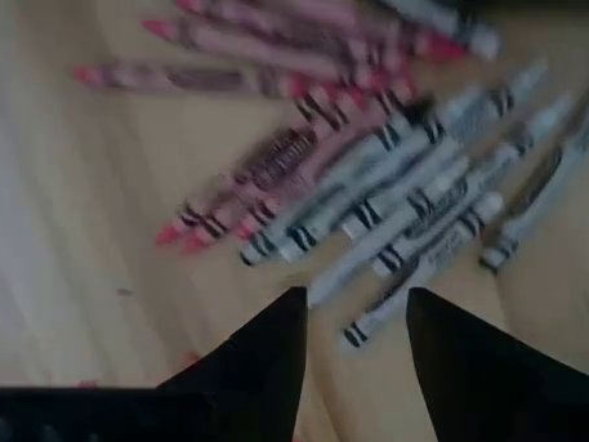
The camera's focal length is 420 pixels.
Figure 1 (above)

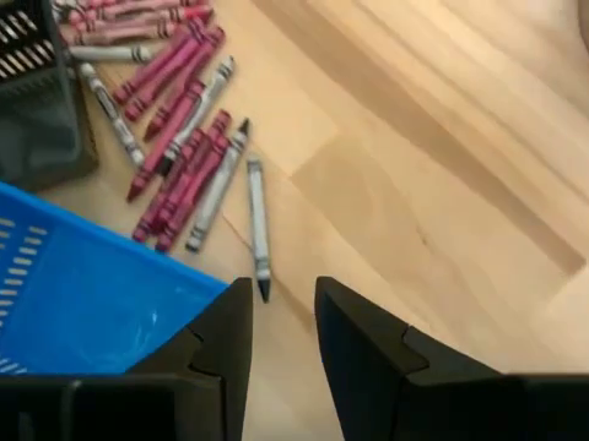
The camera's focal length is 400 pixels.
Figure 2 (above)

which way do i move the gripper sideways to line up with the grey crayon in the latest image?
left
